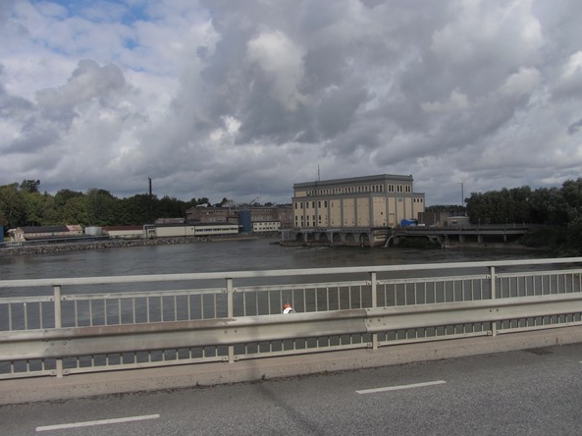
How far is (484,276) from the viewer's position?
7634 millimetres

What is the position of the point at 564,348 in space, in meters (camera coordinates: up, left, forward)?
(-1.96, -4.13, 7.39)

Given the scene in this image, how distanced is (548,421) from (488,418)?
53 centimetres

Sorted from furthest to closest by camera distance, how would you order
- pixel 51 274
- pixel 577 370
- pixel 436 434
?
pixel 51 274 > pixel 577 370 > pixel 436 434

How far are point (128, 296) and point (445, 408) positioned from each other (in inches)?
147

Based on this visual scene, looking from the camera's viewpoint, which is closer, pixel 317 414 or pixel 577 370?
pixel 317 414

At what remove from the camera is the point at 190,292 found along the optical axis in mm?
6090

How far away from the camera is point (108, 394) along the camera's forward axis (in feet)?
17.9

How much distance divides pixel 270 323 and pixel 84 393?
220cm

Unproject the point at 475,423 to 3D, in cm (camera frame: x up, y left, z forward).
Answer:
(-192, -172, 457)

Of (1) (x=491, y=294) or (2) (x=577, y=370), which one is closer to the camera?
(2) (x=577, y=370)

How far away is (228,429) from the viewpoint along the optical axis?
448 centimetres

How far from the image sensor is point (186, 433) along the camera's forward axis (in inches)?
173

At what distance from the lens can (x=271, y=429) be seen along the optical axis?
4476mm

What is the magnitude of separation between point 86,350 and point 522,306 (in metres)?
6.09

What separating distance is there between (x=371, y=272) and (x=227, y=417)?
2.84 metres

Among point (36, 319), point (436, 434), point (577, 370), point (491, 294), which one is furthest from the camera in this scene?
point (36, 319)

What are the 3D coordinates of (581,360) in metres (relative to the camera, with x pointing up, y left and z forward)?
(-1.94, -3.95, 6.67)

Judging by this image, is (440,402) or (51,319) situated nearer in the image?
(440,402)

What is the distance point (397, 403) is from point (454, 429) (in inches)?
30.4

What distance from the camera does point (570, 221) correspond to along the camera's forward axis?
63.5 metres

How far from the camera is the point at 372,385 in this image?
5.72m

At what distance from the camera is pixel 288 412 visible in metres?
4.87
